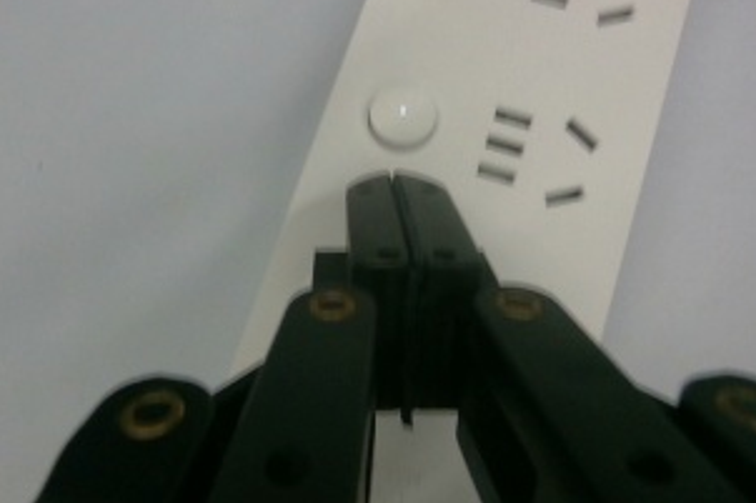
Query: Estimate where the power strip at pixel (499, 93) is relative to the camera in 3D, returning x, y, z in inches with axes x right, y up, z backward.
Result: [1.3, 1.3, -4.8]
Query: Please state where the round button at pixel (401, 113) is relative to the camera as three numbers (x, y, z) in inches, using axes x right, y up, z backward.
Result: [0.4, 1.2, -4.8]
